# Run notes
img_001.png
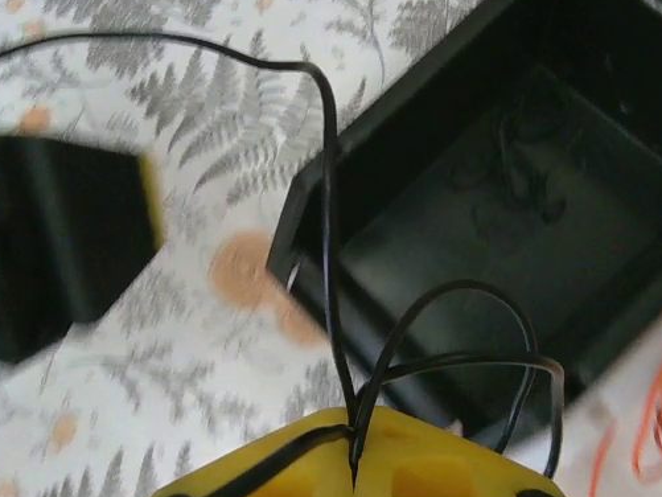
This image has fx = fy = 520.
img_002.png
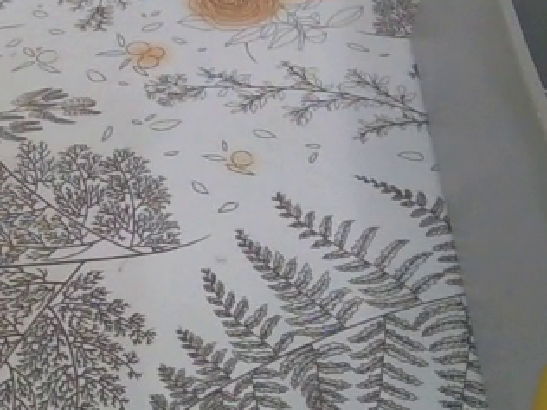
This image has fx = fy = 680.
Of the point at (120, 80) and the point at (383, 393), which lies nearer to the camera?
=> point at (383, 393)
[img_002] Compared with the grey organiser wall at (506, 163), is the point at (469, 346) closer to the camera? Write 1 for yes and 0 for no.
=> 0
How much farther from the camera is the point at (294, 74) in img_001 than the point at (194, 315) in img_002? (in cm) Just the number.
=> 9.0
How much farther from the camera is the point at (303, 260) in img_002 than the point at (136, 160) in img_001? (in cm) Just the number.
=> 4.8
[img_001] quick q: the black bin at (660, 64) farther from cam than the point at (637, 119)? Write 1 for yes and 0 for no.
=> 0
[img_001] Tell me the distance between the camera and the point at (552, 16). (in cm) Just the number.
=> 21.2
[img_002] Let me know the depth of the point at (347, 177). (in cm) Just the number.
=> 23.5
